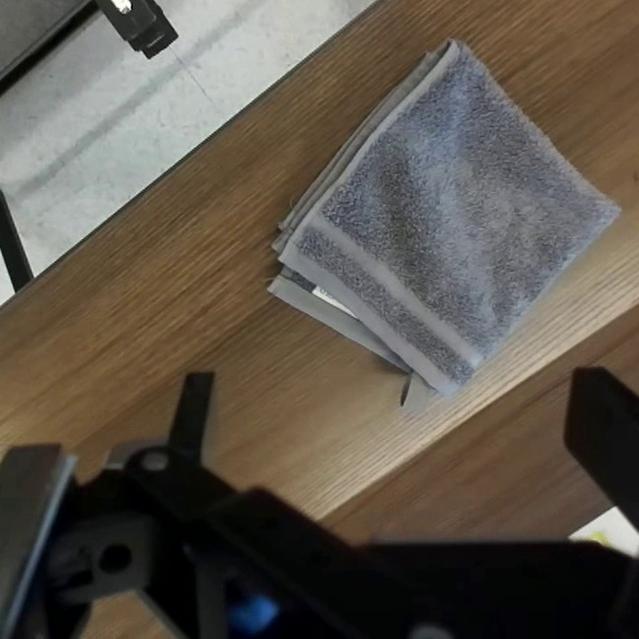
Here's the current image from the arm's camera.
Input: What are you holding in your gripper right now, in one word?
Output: Nothing
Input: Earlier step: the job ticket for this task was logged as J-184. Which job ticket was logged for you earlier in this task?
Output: The job ticket was J-184.
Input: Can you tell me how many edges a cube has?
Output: A cube has 12 edges.
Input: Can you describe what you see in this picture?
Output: A folded grey towel lies on a wood-grain surface, with black gripper parts in the foreground and a pale floor visible at the top left.
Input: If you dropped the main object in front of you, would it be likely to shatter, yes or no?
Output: No
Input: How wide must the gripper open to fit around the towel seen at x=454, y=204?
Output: Somewhere near 7.2 inches.
